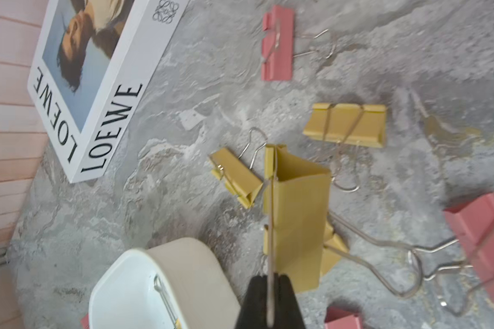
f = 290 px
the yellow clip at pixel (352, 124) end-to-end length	5 centimeters
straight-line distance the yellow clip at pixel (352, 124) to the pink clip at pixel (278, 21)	9 centimeters
